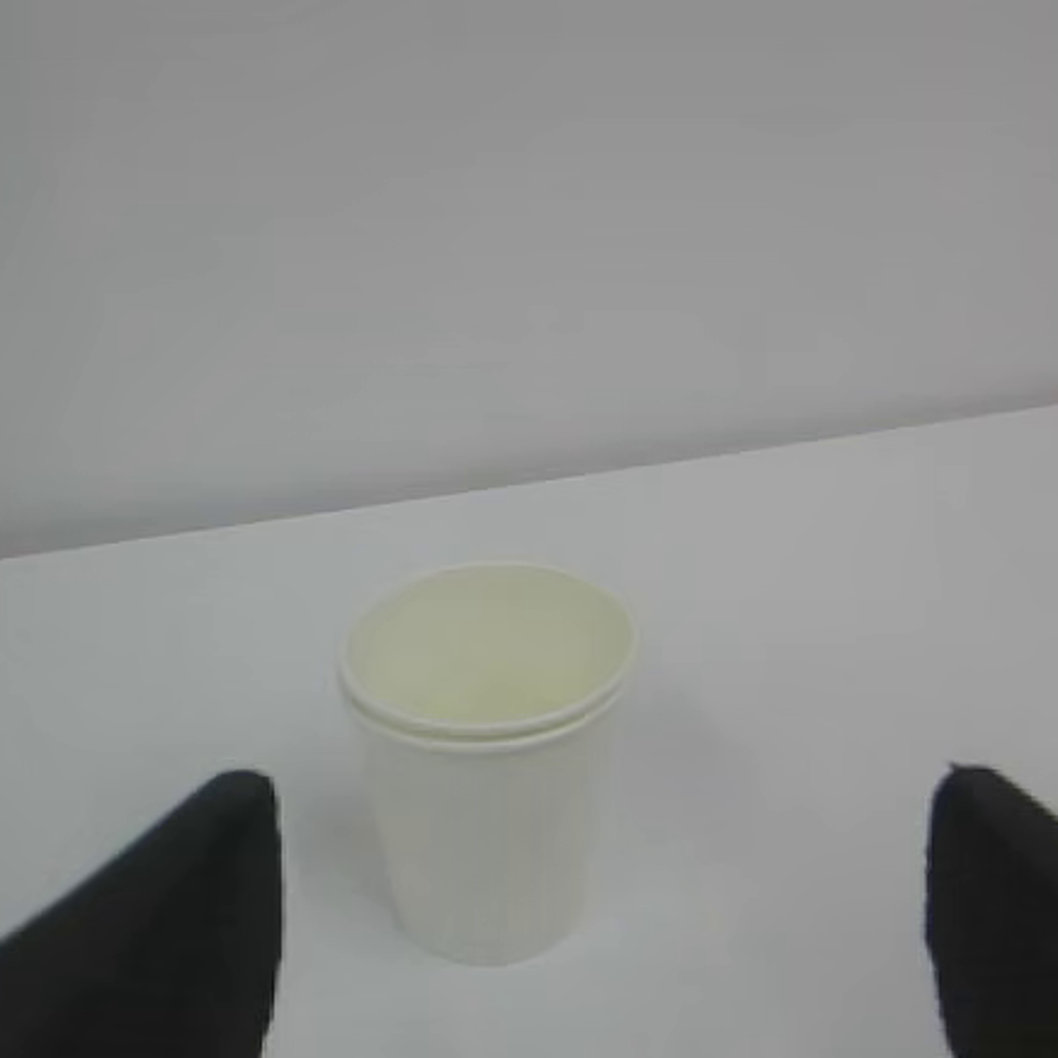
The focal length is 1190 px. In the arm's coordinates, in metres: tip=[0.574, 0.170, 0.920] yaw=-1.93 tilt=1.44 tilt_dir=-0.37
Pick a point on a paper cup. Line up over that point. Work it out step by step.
Paper cup: at (488, 753)
Where the gripper would land: below the image
Error right in the image ≈ -0.019 m
Error up in the image ≈ 0.119 m
Image right, in the arm's axes = (cos(yaw), sin(yaw)) = (cos(-1.93), sin(-1.93)) = (-0.352, -0.936)
Image up, in the arm's axes = (-sin(yaw), cos(yaw)) = (0.936, -0.352)
Move = error right × image right + error up × image up = -0.019 × (-0.352, -0.936) + 0.119 × (0.936, -0.352) = (0.118, -0.024) m
New position = tip + move = (0.574, 0.170) + (0.118, -0.024) = (0.692, 0.146) m
Distance to move = √(0.118² + (-0.024)²) = 0.120 m
Already lined up (within 0.02 m)? 0.120 ≥ 0.02, so no
